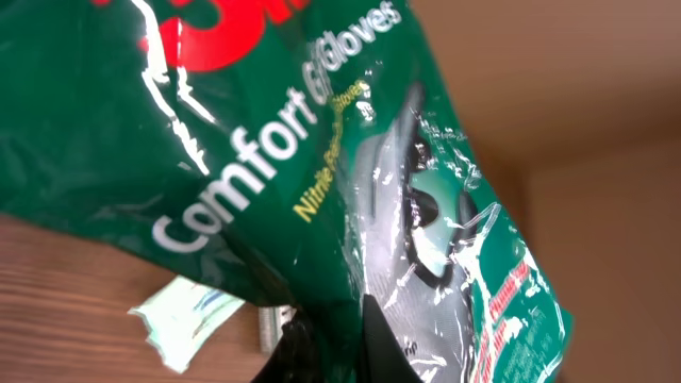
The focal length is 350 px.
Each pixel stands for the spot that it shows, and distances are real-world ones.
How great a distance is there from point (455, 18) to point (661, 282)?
2.385 feet

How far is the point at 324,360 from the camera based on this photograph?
2.62 inches

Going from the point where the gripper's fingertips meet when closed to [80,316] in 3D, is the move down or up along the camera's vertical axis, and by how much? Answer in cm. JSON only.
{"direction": "down", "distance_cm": 8.0}

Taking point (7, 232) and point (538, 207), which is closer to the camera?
point (7, 232)

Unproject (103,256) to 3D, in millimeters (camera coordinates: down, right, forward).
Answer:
(63, -232, 333)

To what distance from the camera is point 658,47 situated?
58.0 centimetres

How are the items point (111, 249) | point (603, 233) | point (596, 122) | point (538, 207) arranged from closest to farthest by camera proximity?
point (111, 249), point (596, 122), point (603, 233), point (538, 207)

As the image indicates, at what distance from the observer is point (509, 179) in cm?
99.4

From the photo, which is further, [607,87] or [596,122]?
[596,122]

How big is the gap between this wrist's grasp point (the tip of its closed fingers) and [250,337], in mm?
360

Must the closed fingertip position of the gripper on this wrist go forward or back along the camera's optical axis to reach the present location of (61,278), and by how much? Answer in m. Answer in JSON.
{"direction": "forward", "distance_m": 0.214}

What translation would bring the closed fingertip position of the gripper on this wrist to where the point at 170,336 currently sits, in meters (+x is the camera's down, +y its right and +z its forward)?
(0.104, -0.162, 0.231)

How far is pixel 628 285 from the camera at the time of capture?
0.79m

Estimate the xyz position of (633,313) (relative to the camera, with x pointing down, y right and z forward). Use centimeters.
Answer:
(27.2, 65.6, 76.8)

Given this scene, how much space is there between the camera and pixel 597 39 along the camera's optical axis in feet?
1.91

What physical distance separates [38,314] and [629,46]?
88.4cm

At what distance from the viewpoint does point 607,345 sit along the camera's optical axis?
2.576 feet

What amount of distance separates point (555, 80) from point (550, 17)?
6.42 inches

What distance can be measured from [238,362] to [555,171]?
39.20 inches

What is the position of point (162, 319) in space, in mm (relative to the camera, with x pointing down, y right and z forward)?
(122, -172, 328)

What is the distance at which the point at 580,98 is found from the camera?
71.5 cm

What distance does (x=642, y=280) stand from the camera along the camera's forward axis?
2.544 ft

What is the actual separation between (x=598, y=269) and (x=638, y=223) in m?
0.14

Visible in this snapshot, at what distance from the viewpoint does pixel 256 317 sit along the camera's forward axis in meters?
0.42

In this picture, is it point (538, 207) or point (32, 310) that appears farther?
point (538, 207)

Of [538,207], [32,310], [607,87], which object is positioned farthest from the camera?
[538,207]

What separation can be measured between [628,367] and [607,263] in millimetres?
229
